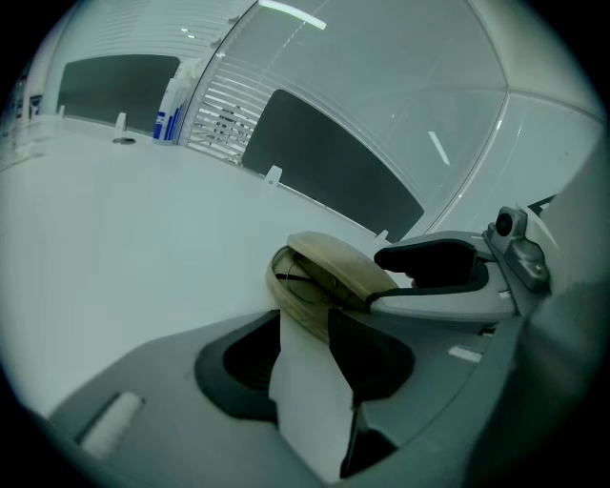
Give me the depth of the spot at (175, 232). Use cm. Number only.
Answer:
12.3
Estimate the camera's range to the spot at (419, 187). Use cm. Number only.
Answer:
55.5
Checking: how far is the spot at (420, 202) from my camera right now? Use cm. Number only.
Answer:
61.0
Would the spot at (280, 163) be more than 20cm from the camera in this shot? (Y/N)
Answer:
Y
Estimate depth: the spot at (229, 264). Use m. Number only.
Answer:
0.139
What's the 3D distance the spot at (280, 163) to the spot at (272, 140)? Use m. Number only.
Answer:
0.068
